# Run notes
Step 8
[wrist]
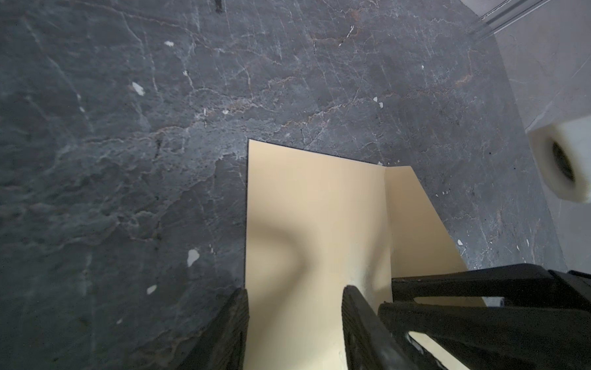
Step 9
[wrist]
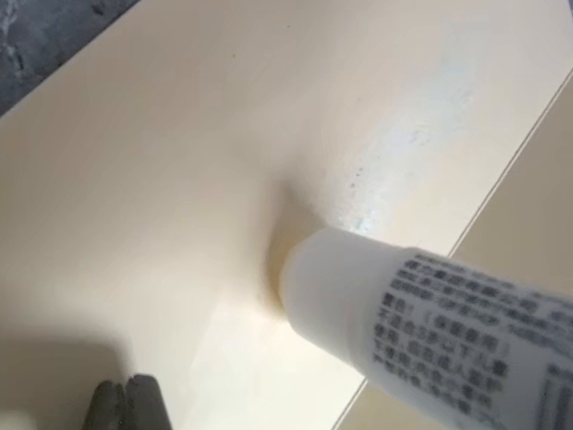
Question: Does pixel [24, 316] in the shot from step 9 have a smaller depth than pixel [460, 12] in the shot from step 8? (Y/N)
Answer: Y

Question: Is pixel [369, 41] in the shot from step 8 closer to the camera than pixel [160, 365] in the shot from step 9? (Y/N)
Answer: N

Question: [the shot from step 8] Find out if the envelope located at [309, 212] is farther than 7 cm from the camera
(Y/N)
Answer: Y

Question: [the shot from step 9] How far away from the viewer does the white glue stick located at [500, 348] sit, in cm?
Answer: approximately 8.8 cm

